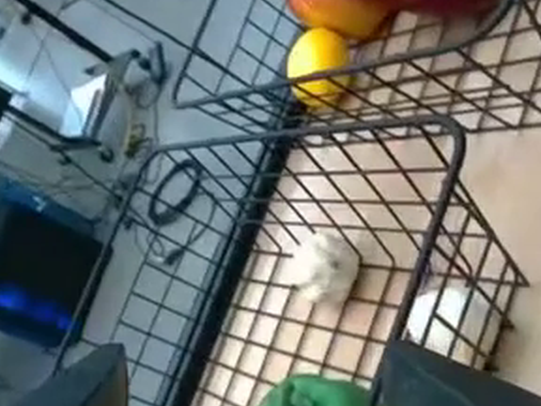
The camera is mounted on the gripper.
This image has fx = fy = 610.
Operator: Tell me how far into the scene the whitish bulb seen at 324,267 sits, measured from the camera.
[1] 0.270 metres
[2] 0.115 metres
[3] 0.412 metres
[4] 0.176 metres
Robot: [3]
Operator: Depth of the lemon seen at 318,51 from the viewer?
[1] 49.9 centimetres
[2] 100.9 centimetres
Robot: [1]
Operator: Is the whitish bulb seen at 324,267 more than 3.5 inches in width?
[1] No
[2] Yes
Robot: [1]
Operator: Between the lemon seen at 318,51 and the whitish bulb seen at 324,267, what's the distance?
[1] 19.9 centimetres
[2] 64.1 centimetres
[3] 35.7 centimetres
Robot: [1]
